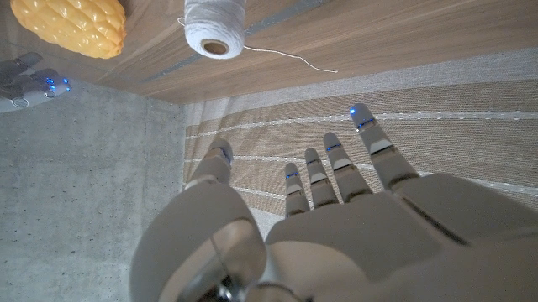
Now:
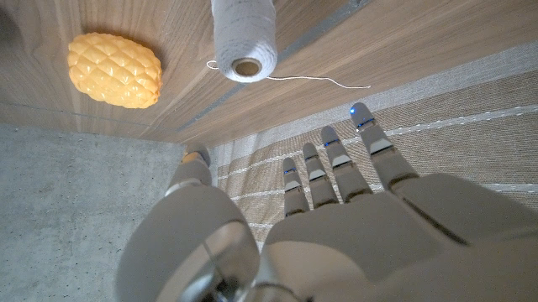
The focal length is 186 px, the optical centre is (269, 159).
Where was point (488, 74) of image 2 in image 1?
[428, 80]
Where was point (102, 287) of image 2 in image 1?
[57, 234]
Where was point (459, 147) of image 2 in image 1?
[395, 138]
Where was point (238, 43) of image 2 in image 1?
[207, 25]
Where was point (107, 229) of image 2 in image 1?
[60, 178]
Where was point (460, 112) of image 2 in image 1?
[401, 109]
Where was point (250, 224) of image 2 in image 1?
hidden
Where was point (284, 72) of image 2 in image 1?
[258, 43]
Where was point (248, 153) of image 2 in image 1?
[219, 116]
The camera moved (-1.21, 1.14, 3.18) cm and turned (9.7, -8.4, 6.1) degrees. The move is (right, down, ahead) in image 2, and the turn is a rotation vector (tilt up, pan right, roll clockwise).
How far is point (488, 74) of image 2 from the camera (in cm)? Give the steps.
Same point in image 1: (428, 80)
Lens distortion: small, but non-square pixels can throw off triangulation
Estimated depth ≈ 30.3 cm
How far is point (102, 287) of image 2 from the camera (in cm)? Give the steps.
Same point in image 1: (57, 234)
Lens distortion: small, but non-square pixels can throw off triangulation
Estimated depth ≈ 66.3 cm
